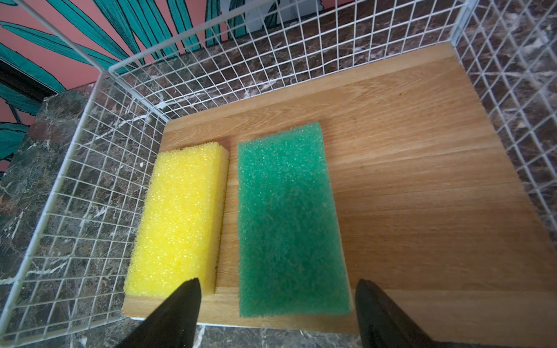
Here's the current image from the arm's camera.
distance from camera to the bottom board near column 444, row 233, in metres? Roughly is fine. About 0.12 metres.
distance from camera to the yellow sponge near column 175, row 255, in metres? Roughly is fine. About 0.15 metres.
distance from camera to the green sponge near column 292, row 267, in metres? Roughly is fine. About 0.12 metres.
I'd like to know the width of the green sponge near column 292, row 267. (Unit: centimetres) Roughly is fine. About 7 centimetres.
